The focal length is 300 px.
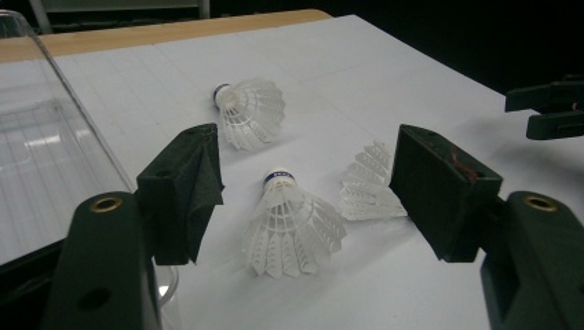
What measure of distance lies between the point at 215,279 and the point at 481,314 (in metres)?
0.176

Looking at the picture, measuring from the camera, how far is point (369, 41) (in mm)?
518

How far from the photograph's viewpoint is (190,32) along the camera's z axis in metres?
0.455

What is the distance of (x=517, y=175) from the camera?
1.035 ft

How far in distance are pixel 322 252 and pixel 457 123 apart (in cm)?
27.4

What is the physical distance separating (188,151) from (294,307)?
13.1 cm

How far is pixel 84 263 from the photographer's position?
5.6 cm

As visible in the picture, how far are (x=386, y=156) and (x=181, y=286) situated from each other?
172mm

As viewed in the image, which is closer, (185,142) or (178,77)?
(185,142)

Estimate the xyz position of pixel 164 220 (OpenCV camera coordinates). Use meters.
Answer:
(-0.032, 0.014, 0.076)

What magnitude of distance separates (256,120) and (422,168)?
0.705ft

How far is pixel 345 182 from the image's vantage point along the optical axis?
0.258 m

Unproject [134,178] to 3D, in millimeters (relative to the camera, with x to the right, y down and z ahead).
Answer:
(-118, 10, 224)

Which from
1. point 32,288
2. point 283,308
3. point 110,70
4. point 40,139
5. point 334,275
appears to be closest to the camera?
point 32,288

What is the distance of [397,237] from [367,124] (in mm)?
145

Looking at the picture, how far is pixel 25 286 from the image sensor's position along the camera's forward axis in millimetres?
61

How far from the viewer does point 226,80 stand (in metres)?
0.346

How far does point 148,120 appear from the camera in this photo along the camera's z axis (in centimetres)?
27.3

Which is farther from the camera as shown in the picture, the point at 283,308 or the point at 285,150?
the point at 285,150

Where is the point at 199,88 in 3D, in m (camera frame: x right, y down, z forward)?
(-0.100, -0.083, 0.324)

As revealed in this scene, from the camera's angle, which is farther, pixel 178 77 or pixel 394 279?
pixel 178 77

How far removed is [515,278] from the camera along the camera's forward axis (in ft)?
0.214

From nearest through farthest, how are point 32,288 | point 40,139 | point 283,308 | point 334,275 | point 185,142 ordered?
point 32,288 → point 185,142 → point 283,308 → point 334,275 → point 40,139
